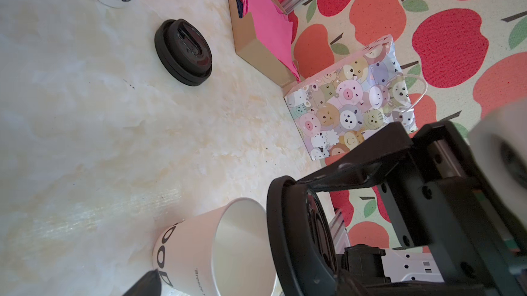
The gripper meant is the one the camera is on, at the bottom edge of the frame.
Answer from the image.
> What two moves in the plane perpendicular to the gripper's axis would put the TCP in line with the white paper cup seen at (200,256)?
Left by 3.2 centimeters, down by 3.5 centimeters
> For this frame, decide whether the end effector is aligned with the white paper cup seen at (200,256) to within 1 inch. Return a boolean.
False
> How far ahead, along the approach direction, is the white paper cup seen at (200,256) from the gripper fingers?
~4.3 centimeters
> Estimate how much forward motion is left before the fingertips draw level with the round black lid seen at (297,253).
~2.0 centimeters
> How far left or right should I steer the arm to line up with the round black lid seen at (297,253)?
Right by 3.0 centimeters
